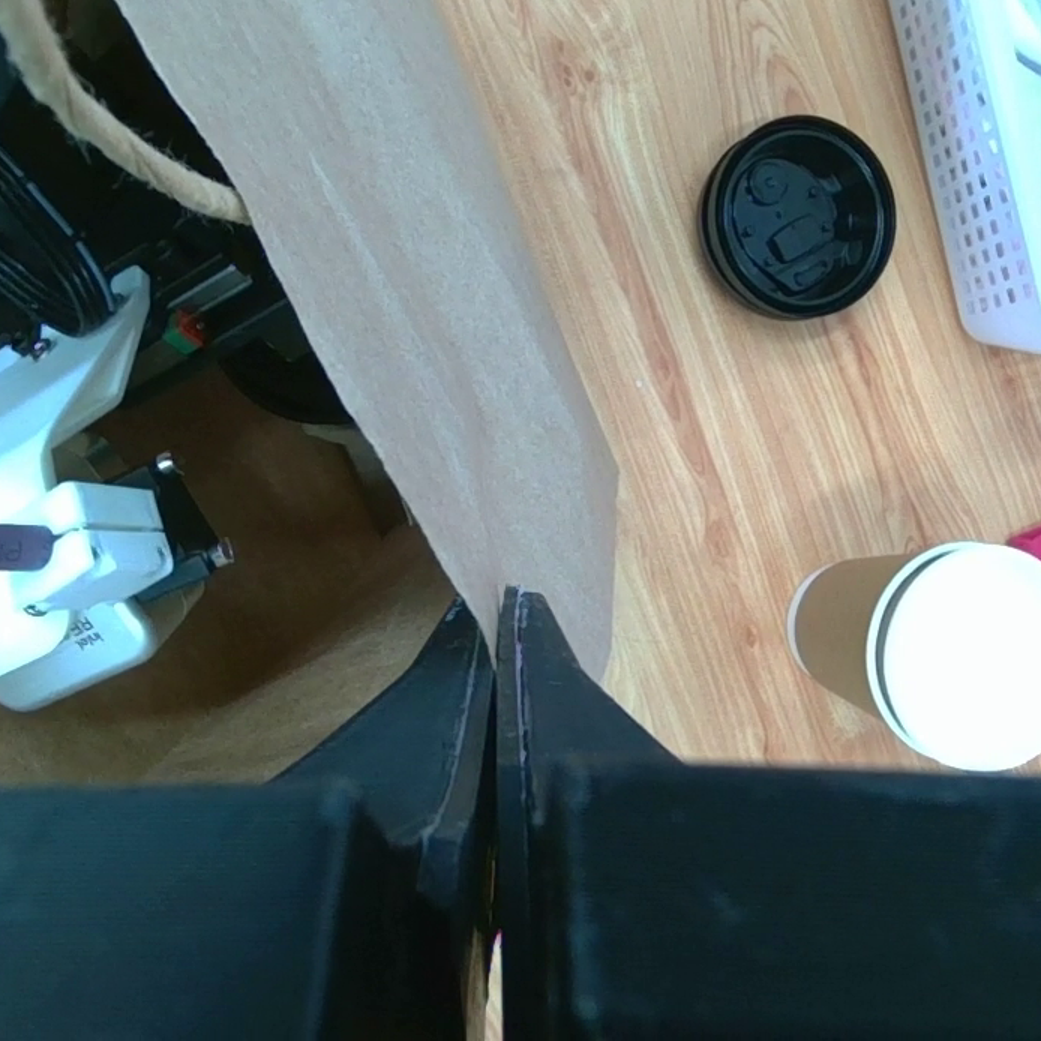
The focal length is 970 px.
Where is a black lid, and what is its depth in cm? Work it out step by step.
Pixel: (798, 198)
Edge pixels: (730, 148), (869, 287)
Apparent size = √((869 - 730)² + (287 - 148)²) = 197 px
Real size ≈ 9.1 cm
Distance from the camera = focal length · real size / apparent size = 970 · 9.1 / 197 = 44.8 cm
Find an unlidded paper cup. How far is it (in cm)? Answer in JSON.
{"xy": [938, 638], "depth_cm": 36.9}
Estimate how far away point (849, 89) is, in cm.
48.2
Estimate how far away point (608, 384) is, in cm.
45.4
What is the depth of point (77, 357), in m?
0.187
